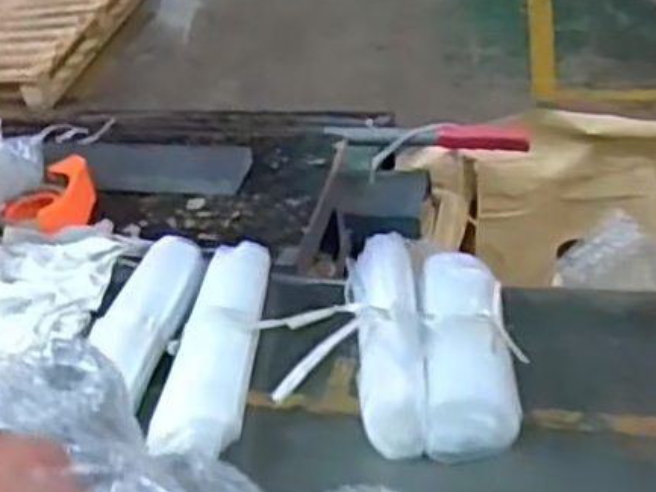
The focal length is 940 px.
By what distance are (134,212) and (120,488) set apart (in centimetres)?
67.1

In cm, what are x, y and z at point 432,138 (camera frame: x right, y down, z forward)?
(14.3, -14.8, 129.4)

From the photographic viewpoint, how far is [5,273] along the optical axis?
100.7 centimetres

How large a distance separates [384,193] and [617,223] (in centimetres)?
36.0

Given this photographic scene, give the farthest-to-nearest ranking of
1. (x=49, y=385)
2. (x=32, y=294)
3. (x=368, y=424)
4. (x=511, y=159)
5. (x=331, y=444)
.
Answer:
(x=511, y=159), (x=32, y=294), (x=331, y=444), (x=368, y=424), (x=49, y=385)

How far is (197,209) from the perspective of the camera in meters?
1.17

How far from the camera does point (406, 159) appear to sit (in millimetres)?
1418

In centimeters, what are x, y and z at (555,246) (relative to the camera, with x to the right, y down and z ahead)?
(34.3, 0.0, 142.0)

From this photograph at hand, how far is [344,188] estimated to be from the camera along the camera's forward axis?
4.130ft

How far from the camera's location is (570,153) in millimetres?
1369

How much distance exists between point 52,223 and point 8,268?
0.10m

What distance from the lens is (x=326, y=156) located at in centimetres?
127.1

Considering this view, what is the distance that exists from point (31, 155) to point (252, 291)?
476 millimetres

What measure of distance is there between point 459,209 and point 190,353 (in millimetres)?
593

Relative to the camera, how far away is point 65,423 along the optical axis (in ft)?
1.87

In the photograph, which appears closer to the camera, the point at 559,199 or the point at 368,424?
the point at 368,424

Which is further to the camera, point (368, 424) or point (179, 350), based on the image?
point (179, 350)

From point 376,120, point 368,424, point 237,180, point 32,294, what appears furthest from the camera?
point 376,120

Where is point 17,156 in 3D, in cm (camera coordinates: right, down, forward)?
(-40.6, -11.7, 124.3)

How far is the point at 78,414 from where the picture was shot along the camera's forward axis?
1.896 ft

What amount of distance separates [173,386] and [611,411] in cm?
38.4

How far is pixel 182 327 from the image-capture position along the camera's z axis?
91.2 centimetres

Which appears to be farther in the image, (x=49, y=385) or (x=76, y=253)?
(x=76, y=253)
